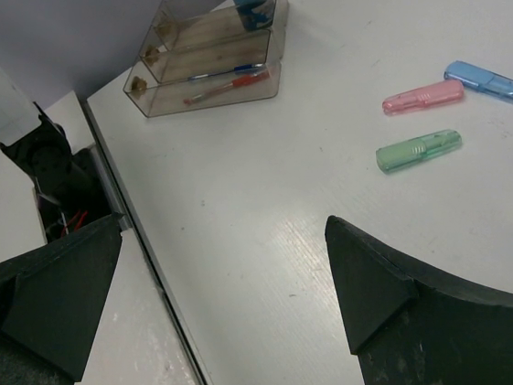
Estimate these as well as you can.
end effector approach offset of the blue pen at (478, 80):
10 in.
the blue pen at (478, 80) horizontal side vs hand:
Right.
